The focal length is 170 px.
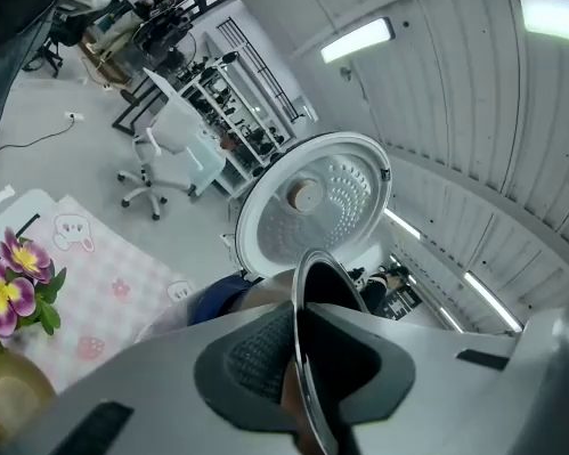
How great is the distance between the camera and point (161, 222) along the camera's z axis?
4.756 ft

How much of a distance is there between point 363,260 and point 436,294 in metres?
2.293

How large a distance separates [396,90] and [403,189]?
1.912m

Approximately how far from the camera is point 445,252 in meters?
2.696

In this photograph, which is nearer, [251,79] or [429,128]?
[429,128]

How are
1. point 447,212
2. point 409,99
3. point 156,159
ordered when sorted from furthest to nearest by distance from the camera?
point 447,212 → point 409,99 → point 156,159

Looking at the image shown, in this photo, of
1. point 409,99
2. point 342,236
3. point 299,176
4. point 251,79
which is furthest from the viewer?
point 251,79

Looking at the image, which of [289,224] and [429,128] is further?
[429,128]

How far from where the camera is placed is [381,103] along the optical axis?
1.888m

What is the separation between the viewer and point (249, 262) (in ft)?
0.758

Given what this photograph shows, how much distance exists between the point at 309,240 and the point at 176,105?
62.44 inches

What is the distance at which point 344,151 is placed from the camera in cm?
18.8

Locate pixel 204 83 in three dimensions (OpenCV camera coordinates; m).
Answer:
(-1.323, -2.293, 2.166)

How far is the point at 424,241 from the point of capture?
3094mm

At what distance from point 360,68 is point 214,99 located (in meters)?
2.410

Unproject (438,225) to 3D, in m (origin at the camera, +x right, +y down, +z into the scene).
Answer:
(2.769, -0.017, 2.466)

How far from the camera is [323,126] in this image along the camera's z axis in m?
3.392

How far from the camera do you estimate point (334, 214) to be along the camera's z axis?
0.270 m

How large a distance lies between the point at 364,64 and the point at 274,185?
269.1 centimetres

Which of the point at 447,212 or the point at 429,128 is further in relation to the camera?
the point at 447,212

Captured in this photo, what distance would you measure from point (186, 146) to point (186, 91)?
1.783 m

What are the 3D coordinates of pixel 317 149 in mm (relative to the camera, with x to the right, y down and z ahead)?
(35, -82, 171)

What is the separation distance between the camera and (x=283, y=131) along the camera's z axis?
3269mm
